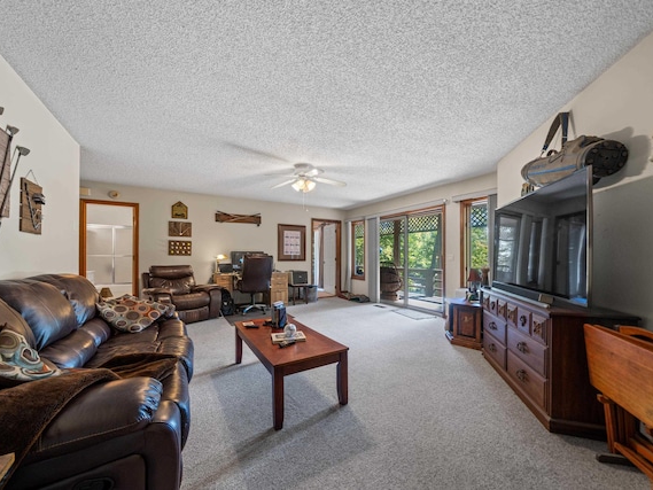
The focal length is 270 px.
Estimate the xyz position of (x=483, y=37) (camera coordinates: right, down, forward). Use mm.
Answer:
(888, -1174, 1547)

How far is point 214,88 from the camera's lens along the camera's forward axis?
2.05 m

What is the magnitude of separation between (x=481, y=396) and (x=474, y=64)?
242cm

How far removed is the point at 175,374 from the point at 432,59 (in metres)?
2.43

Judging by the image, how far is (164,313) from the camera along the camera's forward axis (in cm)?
279

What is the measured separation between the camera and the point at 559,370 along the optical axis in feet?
5.69

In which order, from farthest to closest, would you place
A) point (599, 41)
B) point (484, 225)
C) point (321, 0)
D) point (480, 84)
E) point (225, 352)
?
point (484, 225), point (225, 352), point (480, 84), point (599, 41), point (321, 0)

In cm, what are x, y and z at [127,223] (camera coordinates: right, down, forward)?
(-374, -41, 515)

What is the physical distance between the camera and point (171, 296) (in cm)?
429

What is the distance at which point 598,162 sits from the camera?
5.82 feet

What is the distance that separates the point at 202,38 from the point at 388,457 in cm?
260

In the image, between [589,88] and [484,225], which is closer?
[589,88]

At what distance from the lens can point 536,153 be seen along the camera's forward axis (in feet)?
8.87

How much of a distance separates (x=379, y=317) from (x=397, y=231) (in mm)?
2141

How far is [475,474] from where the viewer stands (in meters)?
1.41

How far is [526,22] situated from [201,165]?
3.70 metres

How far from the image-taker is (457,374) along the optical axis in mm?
2558

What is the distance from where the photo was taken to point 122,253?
5.18 m

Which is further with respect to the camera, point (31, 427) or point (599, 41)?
point (599, 41)

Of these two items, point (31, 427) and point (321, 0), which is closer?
point (31, 427)

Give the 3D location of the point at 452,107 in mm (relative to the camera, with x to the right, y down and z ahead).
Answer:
(1057, -1154, 2294)

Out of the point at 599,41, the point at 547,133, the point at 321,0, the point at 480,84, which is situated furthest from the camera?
the point at 547,133

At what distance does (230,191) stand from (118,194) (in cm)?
191
